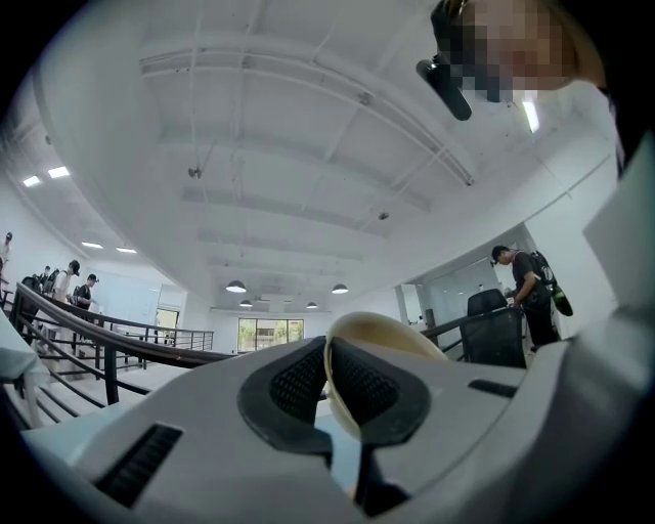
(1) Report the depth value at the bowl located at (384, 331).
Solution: Approximately 0.14 m.
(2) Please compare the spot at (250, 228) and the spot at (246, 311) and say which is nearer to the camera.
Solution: Going with the spot at (250, 228).
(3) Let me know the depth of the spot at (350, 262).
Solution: 5.52 m, roughly.
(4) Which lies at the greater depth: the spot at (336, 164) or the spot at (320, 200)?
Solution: It's the spot at (320, 200).
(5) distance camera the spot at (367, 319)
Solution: Close to 0.14 m.
